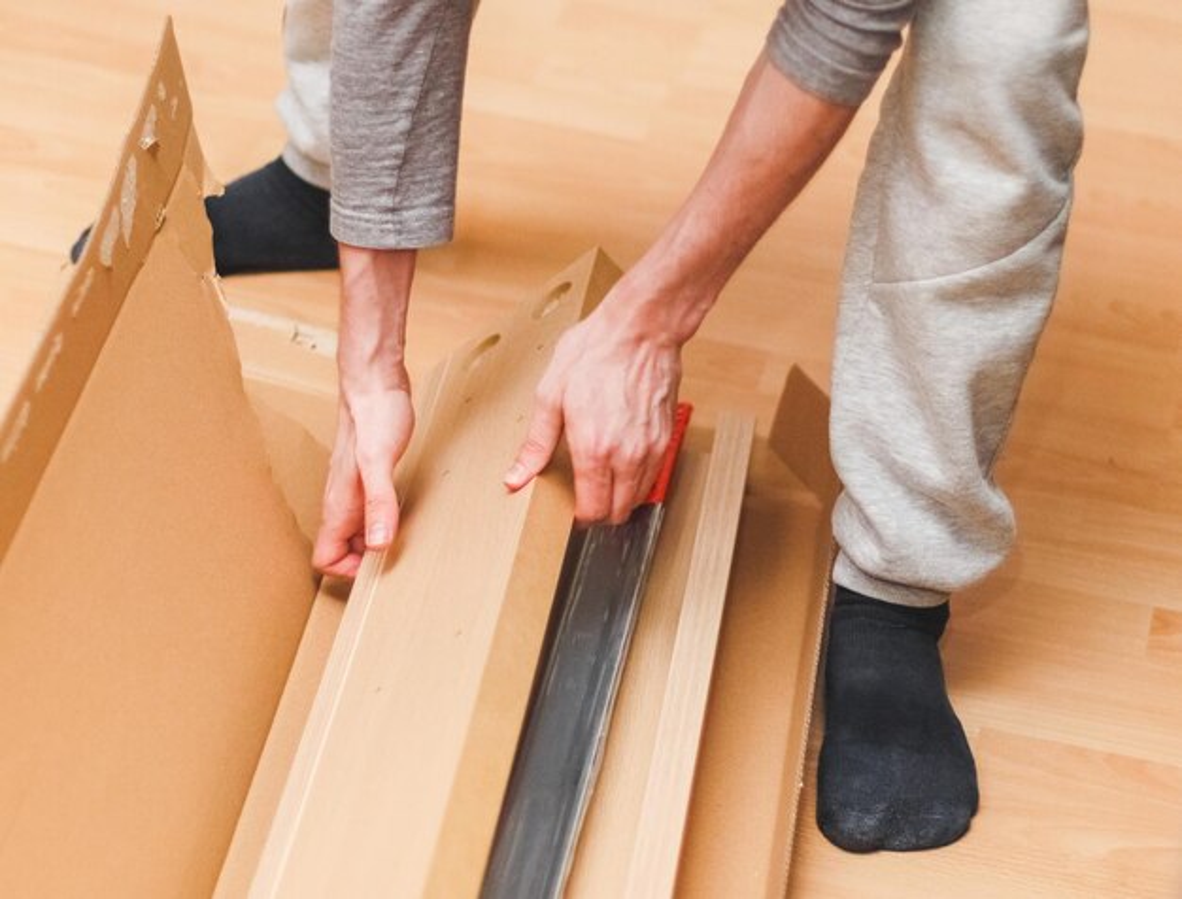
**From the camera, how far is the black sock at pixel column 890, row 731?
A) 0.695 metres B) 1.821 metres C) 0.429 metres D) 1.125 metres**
B

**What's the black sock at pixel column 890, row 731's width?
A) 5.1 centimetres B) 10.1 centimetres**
B

